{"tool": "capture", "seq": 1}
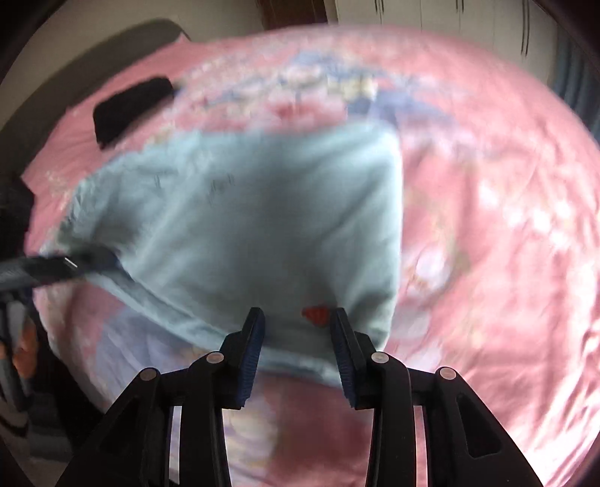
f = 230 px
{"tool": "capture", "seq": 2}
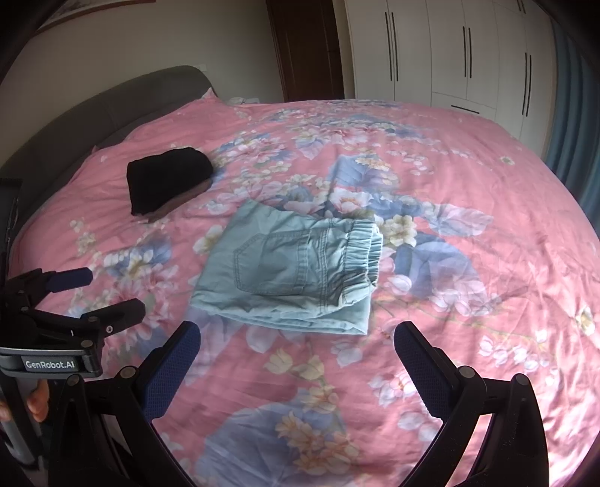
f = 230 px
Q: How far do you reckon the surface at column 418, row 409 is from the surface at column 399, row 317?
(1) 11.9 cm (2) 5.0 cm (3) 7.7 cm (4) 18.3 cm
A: 1
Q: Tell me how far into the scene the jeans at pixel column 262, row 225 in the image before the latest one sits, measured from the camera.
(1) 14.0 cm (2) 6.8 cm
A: 1
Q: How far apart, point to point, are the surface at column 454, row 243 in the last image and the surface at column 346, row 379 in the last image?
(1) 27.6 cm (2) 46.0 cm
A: 1
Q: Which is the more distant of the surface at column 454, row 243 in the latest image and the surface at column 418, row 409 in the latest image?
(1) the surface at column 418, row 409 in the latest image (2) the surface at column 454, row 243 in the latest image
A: 2
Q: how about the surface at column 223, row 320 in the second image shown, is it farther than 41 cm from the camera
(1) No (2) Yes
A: 1
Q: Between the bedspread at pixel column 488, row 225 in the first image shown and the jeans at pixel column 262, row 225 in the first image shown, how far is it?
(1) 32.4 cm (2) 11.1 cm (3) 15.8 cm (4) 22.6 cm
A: 3
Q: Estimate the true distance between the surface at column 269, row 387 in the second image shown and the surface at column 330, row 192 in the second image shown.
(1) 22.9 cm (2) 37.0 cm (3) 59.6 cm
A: 2
